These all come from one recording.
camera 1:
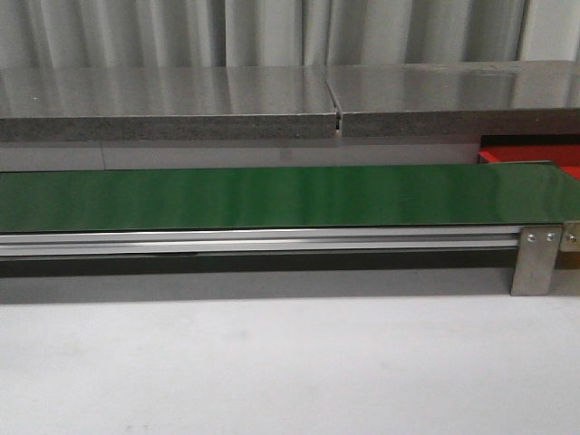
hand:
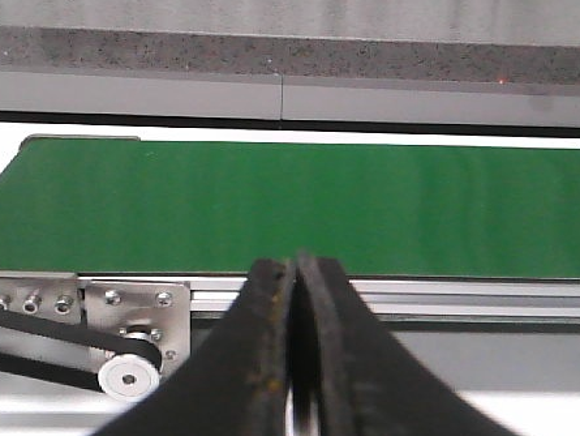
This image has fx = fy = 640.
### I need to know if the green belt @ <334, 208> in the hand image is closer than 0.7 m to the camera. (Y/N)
Y.

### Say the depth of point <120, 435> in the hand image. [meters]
I'd estimate 0.066 m.

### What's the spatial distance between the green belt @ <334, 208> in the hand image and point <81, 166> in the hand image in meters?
Around 0.163 m, point to point.

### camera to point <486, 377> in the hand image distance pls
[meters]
Close to 0.357 m.

